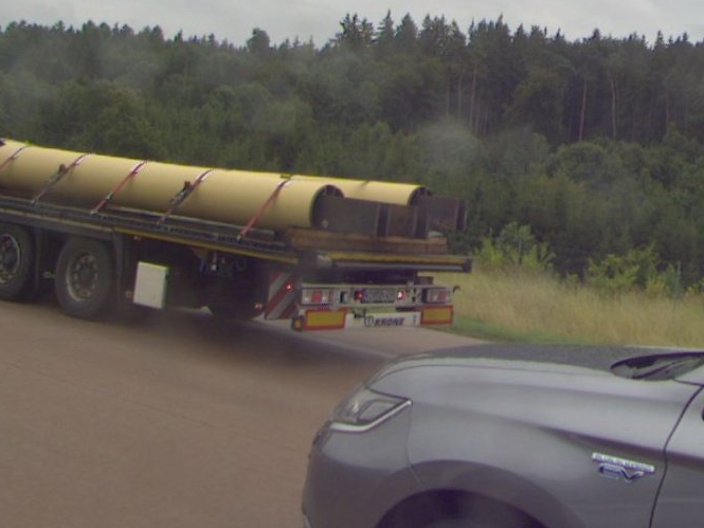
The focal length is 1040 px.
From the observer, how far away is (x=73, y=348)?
9602mm

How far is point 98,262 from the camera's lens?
37.2ft

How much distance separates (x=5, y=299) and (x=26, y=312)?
1001mm

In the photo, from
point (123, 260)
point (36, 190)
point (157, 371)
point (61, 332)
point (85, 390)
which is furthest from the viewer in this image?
point (36, 190)

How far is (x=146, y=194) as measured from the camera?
11382 millimetres

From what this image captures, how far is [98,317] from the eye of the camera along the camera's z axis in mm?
11847

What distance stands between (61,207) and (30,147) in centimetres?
181

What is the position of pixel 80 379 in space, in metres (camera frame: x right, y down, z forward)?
(-1.94, 0.81, 8.20)

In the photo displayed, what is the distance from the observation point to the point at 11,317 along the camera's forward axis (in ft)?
36.3

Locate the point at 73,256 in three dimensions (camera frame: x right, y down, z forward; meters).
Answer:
(-2.82, -0.09, 11.57)

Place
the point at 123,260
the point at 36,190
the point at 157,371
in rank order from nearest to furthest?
the point at 157,371 < the point at 123,260 < the point at 36,190

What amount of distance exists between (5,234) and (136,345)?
3.02 metres

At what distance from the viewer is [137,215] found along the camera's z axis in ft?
43.2

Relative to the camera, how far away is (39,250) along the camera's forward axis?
12185mm

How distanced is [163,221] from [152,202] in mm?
830

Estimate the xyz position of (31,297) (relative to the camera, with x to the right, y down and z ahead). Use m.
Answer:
(-3.64, 0.36, 13.00)

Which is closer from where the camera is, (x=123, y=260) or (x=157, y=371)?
(x=157, y=371)

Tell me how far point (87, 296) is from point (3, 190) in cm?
186

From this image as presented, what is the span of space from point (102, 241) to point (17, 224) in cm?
144

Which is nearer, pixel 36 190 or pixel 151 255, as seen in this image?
pixel 151 255

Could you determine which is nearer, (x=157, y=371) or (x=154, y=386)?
(x=154, y=386)

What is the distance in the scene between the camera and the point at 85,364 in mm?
8867

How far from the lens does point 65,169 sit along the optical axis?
12.3 m
